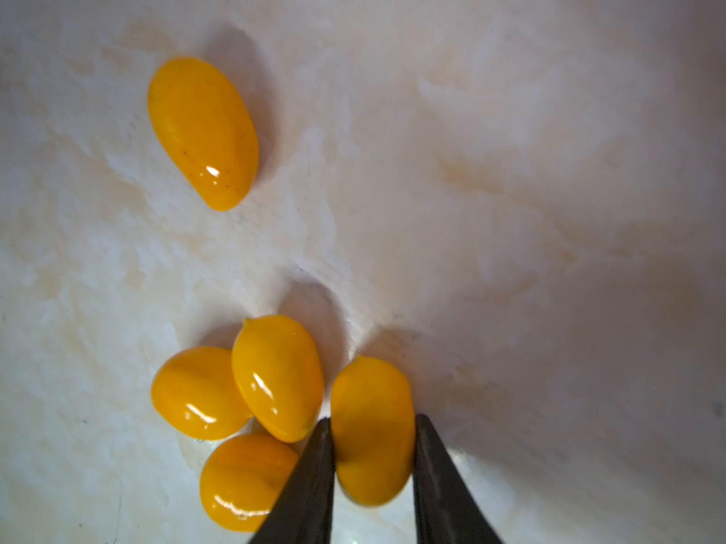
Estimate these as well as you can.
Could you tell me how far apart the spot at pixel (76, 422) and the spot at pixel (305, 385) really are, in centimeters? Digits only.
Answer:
13.6
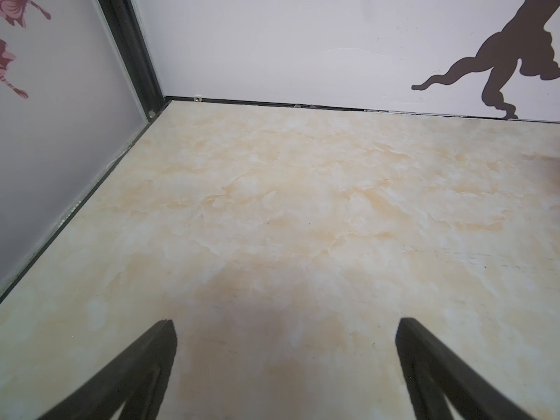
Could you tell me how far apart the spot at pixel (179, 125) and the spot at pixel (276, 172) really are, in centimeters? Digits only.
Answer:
17.2
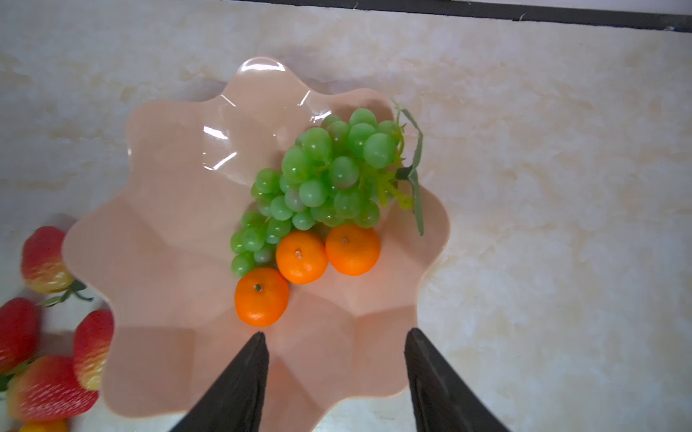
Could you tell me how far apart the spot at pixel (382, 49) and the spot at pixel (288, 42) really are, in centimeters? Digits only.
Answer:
10.7
